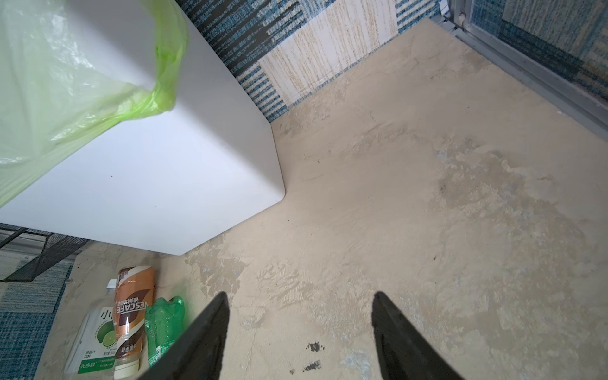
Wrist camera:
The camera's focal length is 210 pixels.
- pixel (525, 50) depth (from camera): 32.0cm
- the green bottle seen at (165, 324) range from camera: 32.5cm
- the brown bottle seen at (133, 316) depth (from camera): 37.4cm
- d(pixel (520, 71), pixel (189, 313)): 63.5cm
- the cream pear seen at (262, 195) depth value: No cream pear in this image
